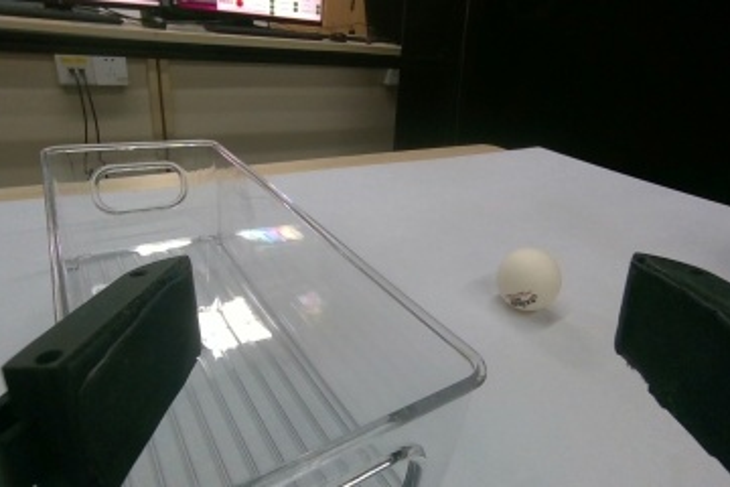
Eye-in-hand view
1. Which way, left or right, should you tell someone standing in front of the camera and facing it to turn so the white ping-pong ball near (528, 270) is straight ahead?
Left
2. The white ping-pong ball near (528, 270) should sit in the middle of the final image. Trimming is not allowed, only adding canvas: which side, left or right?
Right
